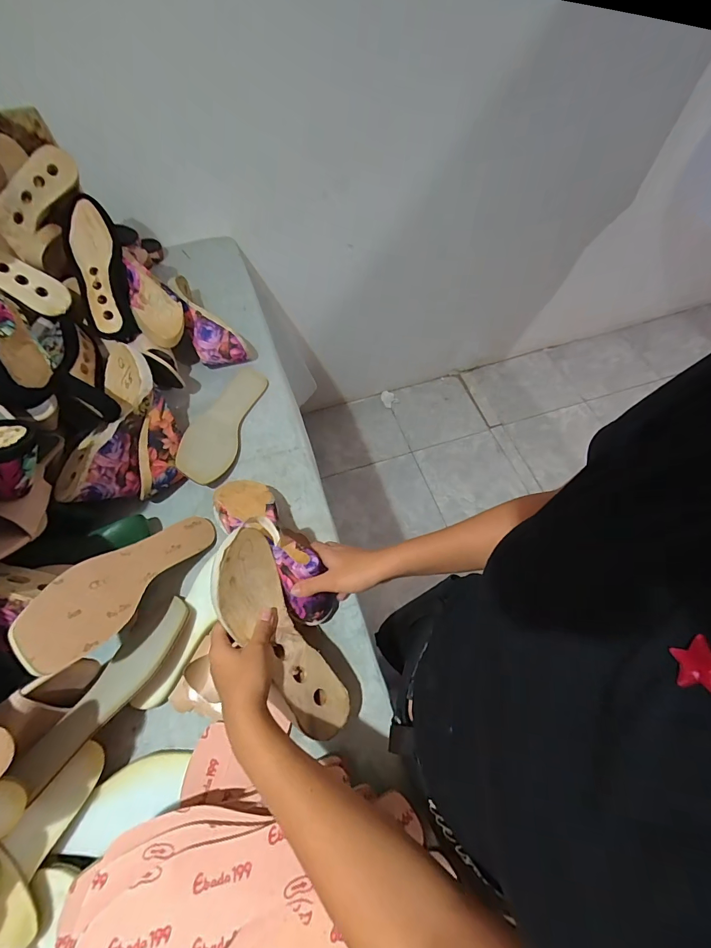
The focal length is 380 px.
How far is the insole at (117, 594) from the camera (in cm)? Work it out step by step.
Edges: (16, 656), (208, 520)
Physical span: about 28.6 cm
Span in pixels = sqrt((208 - 16)^2 + (656 - 520)^2) = 235 px
Distance = focal length * physical span / span in pixels = 380 * 28.6 / 235 = 46.2 cm
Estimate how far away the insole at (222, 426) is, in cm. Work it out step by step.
Edges: (249, 368), (192, 481)
Physical span: about 21.3 cm
Span in pixels = sqrt((249 - 192)^2 + (481 - 368)^2) = 127 px
Distance = focal length * physical span / span in pixels = 380 * 21.3 / 127 = 63.7 cm
